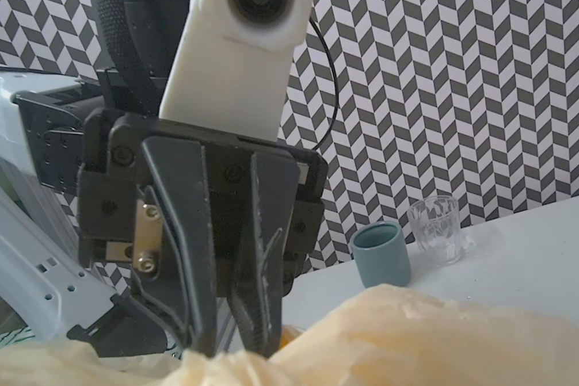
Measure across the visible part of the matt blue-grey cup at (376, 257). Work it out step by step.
Real span ≈ 7.3 cm
Edge pixels: (355, 263), (406, 249)
Apparent span = √((406 − 355)² + (263 − 249)²) = 53 px
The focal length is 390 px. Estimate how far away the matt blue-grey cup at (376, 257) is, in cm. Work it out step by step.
Depth = focal length × real span ÷ apparent span = 390 × 7.3 ÷ 53 = 53.7 cm
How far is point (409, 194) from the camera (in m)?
0.681
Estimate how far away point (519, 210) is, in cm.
68.3
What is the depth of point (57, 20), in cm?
57.7
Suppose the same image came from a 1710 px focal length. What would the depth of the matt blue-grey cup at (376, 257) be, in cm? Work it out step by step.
Depth = focal length × real span ÷ apparent span = 1710 × 7.3 ÷ 53 = 235.5 cm
